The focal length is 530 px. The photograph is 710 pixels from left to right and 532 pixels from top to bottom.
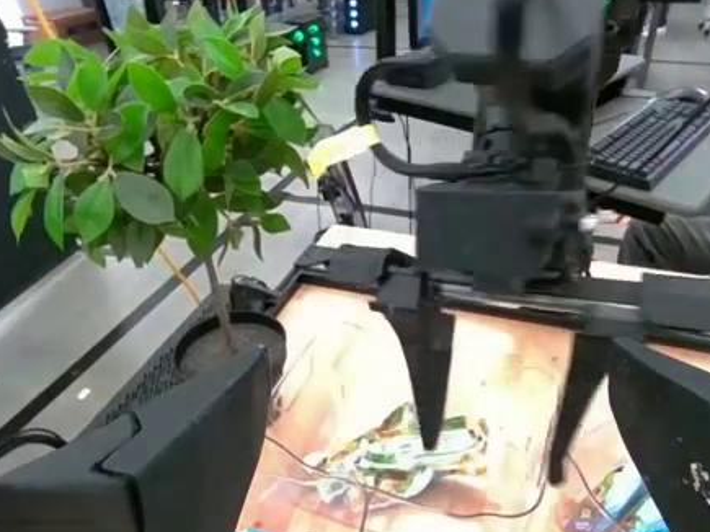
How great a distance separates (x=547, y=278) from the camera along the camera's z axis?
9.33 inches

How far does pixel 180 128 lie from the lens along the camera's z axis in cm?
35.6

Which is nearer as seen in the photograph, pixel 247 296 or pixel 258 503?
pixel 258 503

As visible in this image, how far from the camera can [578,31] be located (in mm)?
184

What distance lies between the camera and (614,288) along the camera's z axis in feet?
0.771

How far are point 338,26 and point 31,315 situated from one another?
4.698 metres

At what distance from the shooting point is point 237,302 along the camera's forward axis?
802 millimetres

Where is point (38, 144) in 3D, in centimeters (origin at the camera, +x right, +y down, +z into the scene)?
(-20.4, -7.8, 35.1)

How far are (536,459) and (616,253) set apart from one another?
140.3 cm

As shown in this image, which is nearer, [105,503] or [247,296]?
[105,503]

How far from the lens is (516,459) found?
550 mm

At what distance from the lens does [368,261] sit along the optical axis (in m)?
0.286

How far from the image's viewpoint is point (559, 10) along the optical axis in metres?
0.186

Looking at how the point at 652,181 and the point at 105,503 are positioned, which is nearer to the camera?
the point at 105,503

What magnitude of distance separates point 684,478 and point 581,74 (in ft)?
0.541

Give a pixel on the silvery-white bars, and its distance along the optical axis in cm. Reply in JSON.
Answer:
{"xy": [407, 454], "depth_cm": 56.3}

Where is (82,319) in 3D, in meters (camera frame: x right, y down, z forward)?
(-1.152, 0.226, 2.299)

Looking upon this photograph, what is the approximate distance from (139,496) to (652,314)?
0.214 m
